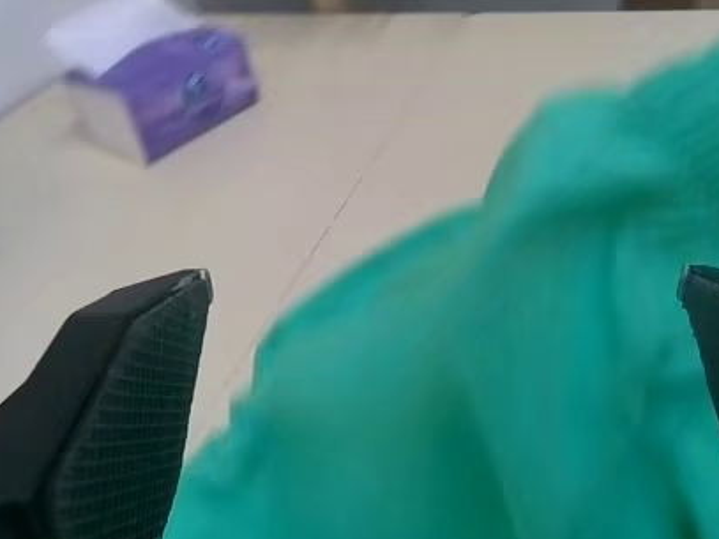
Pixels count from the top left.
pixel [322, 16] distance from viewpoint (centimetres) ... 63.7
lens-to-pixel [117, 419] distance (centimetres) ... 7.2
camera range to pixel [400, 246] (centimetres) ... 34.4
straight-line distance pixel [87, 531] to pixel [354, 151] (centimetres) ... 41.1
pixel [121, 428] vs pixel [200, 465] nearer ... pixel [121, 428]
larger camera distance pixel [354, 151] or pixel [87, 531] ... pixel [354, 151]
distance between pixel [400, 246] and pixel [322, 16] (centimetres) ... 37.3
